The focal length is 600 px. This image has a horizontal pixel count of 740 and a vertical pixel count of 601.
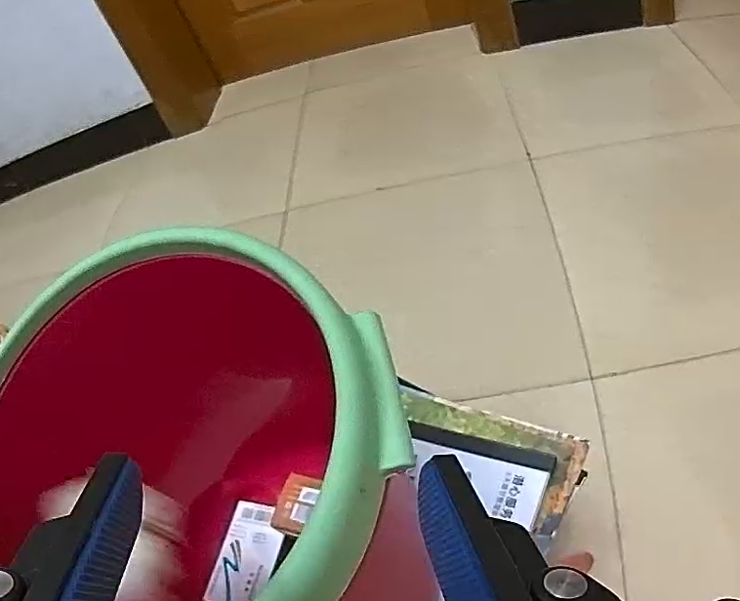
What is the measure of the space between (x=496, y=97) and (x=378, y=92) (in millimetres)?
313

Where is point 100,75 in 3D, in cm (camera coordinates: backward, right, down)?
(-148.8, -73.7, -63.9)

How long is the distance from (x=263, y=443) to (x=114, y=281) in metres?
0.18

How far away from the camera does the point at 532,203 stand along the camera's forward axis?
3.412 feet

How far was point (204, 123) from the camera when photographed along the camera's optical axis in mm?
1625

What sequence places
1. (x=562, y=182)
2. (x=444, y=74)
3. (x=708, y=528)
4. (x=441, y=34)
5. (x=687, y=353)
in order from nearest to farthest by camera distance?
(x=708, y=528) < (x=687, y=353) < (x=562, y=182) < (x=444, y=74) < (x=441, y=34)

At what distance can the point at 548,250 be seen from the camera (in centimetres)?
95.8

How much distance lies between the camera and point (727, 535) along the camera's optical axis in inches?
22.91

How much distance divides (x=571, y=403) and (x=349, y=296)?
420 millimetres

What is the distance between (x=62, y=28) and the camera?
4.482 feet

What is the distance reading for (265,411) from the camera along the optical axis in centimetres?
40.8

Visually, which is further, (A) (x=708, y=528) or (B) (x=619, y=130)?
(B) (x=619, y=130)

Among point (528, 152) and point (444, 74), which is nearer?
point (528, 152)

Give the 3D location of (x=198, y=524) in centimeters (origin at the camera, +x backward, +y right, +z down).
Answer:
(-45.0, -13.5, 18.2)

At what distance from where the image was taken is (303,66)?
65.85 inches

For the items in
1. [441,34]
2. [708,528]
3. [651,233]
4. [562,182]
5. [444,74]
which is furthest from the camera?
[441,34]

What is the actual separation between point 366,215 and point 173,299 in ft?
2.78

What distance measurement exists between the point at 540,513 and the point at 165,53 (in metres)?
1.50

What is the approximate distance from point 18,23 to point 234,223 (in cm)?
90.3

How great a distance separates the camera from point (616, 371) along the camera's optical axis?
77.9cm

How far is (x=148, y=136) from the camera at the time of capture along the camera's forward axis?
163.2 cm

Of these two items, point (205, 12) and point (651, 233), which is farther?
point (205, 12)

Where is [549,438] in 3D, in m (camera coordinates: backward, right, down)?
(-0.443, 0.139, 0.104)
